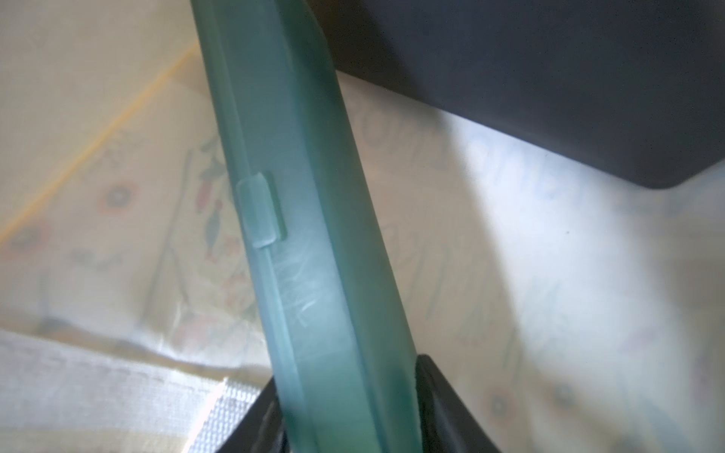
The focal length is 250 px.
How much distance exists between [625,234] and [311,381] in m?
0.15

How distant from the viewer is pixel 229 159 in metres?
0.08

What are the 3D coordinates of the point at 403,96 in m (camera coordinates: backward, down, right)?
(-0.167, -0.079, 0.030)

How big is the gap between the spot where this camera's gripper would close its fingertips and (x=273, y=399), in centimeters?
3.4

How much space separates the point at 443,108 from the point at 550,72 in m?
0.06

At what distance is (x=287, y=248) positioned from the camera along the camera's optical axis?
0.07m

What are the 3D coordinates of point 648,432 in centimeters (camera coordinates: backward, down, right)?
(-11.0, 8.4, 12.6)

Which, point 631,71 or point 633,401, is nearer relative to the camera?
point 631,71

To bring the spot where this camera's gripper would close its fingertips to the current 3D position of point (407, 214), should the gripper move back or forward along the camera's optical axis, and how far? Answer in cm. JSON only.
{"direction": "forward", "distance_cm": 5.9}

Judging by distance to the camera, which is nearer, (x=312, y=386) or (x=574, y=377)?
(x=312, y=386)

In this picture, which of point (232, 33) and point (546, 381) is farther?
point (546, 381)

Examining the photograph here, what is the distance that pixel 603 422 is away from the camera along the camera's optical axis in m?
0.12

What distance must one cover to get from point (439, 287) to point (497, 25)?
113mm

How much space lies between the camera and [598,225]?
12.5cm

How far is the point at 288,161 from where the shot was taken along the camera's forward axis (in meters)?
0.07

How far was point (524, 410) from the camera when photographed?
124mm

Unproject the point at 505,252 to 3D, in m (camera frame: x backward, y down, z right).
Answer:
(-0.135, 0.013, 0.079)

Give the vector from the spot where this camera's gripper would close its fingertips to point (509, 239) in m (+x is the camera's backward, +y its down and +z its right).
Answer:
(-0.040, -0.043, 0.081)

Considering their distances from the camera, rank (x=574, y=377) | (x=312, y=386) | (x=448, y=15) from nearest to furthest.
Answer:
(x=312, y=386) < (x=448, y=15) < (x=574, y=377)

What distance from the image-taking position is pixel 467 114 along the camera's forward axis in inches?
5.46

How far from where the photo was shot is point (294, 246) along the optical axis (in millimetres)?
71

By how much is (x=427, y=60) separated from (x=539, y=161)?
78mm

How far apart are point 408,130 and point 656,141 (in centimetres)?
10.8

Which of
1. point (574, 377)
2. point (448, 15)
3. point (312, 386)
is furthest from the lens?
point (574, 377)

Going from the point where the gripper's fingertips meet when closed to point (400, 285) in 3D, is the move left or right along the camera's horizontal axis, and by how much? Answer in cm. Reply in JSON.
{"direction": "right", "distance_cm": 2.5}

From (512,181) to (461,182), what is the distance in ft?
0.08

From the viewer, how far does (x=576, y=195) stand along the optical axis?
129mm
